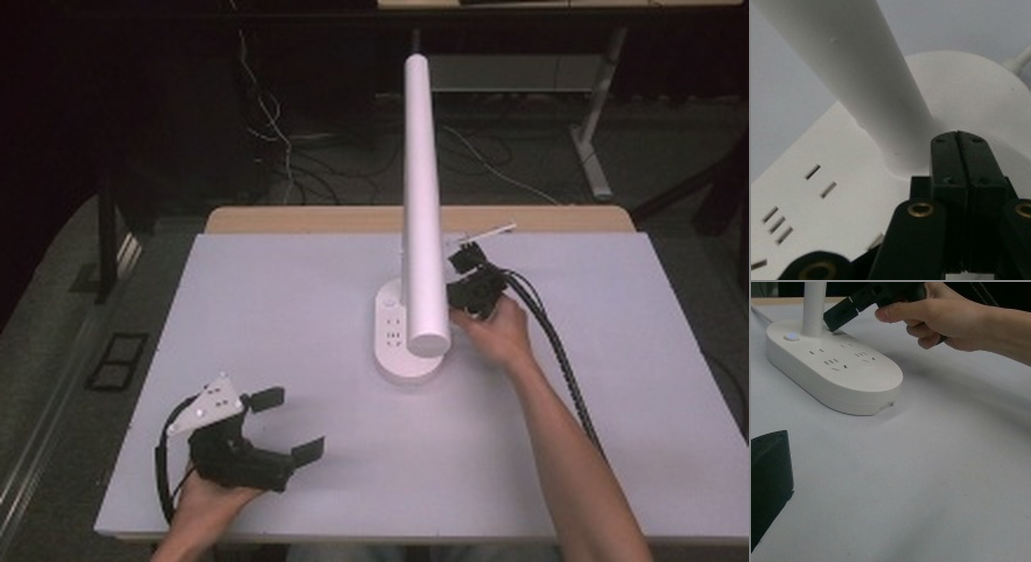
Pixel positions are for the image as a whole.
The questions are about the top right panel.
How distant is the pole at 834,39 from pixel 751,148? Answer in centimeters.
15.8 centimeters

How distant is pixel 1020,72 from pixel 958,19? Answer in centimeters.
6.0 centimeters

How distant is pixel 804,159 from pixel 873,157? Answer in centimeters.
3.4 centimeters

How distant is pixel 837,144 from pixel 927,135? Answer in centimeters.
5.8 centimeters

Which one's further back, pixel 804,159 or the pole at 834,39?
pixel 804,159

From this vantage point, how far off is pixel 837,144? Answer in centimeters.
14.3 centimeters

